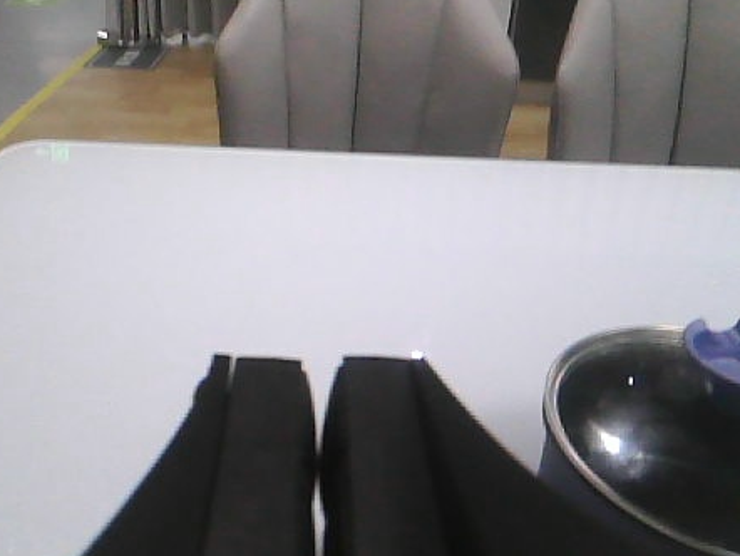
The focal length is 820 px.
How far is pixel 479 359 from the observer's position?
61.2cm

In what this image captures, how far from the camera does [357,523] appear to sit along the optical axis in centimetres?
8.2

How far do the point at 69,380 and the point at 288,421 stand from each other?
502 mm

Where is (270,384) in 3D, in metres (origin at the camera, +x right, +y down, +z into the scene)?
(-0.012, 0.013, 0.102)

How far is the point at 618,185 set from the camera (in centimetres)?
91.2

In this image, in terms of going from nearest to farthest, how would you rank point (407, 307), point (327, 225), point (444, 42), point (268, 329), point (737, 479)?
1. point (737, 479)
2. point (268, 329)
3. point (407, 307)
4. point (327, 225)
5. point (444, 42)

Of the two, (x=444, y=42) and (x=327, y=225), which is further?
(x=444, y=42)

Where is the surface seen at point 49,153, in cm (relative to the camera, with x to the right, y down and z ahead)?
(-35.1, -13.6, 87.8)

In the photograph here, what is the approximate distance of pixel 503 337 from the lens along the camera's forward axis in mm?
638

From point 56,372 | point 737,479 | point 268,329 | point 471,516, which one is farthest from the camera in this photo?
point 268,329

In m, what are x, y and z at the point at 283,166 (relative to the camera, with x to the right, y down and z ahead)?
(-0.095, -0.122, 0.893)

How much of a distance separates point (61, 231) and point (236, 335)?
0.755 feet

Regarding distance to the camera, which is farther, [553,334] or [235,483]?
[553,334]

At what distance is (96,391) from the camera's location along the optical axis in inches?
21.53

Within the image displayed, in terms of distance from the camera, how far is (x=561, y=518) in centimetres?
7.7

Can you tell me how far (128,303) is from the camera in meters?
0.64

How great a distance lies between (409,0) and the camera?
4.381 feet

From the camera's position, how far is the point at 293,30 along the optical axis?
1.31 m

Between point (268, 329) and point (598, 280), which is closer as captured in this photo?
point (268, 329)

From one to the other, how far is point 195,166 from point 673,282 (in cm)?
49.0

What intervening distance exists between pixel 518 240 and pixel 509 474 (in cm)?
71.0

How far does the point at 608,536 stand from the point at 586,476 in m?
0.34

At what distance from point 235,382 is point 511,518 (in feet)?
0.13
